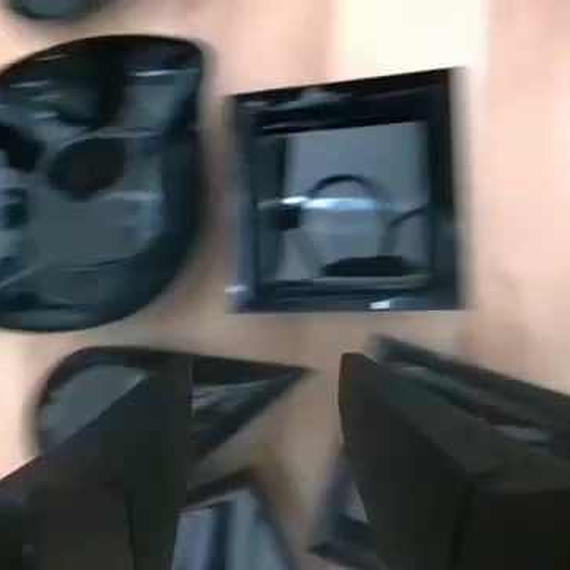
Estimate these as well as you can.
Could you check if the square plate seen at column 344, row 190 is to the left or right of the leaf plate seen at column 68, row 182 in this image?
Right.
Is the teardrop plate seen at column 83, row 399 more than 4 centimetres out of line with the gripper's direction of pointing? Return a boolean.
True
To put the square plate seen at column 344, row 190 at the teardrop plate seen at column 83, row 399, which way in the frame must it move? Answer with up or down.
Down.
